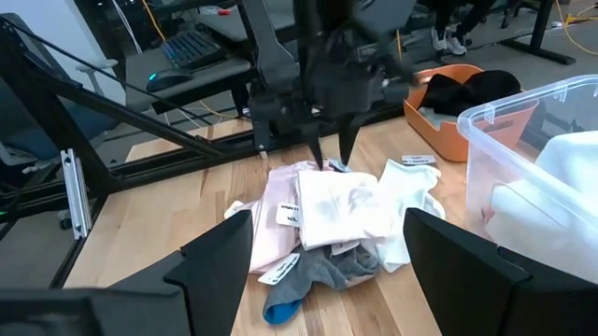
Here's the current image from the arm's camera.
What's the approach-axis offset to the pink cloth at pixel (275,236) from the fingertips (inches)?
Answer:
9.3 in
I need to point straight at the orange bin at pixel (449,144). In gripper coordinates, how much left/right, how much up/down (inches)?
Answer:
8.2 in right, then 2.9 in down
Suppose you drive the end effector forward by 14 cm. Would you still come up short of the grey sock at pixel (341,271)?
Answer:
Yes
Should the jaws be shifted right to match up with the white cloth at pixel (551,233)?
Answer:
Yes
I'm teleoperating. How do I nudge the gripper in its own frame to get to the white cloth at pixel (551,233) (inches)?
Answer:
7.7 in right, then 3.4 in down, then 4.8 in forward
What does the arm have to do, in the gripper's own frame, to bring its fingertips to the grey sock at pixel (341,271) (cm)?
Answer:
3.0 cm right, then 17.3 cm down, then 18.3 cm forward
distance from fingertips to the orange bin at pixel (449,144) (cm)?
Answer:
41.2 cm
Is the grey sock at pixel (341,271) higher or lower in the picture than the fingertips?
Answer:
Lower
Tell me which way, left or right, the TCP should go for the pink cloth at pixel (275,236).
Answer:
Left
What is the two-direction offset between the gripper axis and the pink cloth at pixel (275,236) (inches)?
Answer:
2.0 in left, then 6.4 in down
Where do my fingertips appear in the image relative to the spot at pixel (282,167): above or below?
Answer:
Below
